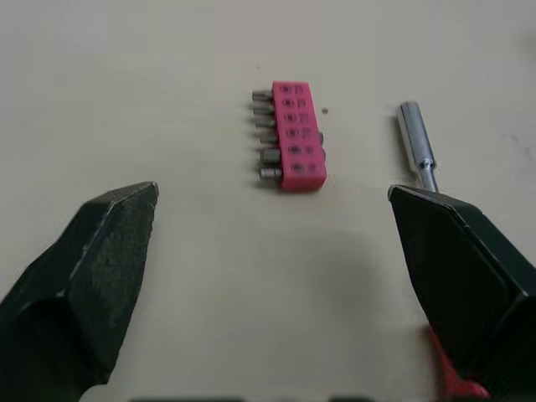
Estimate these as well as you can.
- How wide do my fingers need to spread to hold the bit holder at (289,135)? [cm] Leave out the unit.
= 2
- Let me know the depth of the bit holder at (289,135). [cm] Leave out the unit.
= 12
